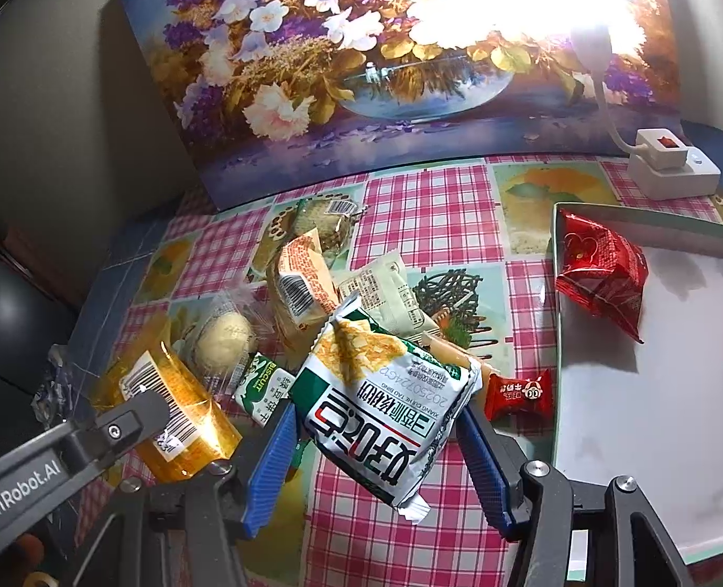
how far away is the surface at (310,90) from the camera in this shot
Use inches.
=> 11.3 inches
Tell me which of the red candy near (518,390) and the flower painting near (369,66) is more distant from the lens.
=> the flower painting
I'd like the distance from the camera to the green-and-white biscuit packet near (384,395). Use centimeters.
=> 10.7 centimeters
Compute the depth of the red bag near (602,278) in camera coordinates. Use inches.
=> 5.7 inches
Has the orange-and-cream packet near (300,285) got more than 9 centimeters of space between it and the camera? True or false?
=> true
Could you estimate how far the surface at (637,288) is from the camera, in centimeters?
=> 13.4 centimeters
